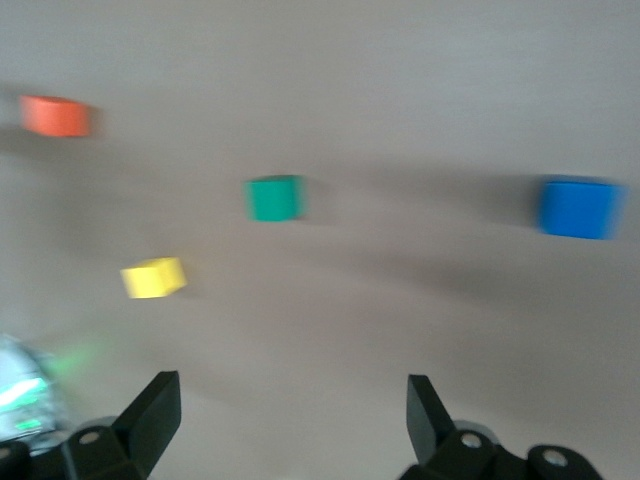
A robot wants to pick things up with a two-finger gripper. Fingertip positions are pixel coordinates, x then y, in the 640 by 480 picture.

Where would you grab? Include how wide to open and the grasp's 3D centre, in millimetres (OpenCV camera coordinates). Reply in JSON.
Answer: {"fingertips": [[532, 200], [618, 206]], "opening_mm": 71, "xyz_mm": [238, -36, 364]}

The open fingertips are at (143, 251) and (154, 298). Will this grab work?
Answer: Yes

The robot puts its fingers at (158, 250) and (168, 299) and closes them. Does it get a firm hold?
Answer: Yes

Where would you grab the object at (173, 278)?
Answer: [[150, 251], [167, 297]]

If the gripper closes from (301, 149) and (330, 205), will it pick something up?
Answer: No

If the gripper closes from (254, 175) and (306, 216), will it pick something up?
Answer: Yes

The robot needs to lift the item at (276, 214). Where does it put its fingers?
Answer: [[279, 161], [283, 230]]

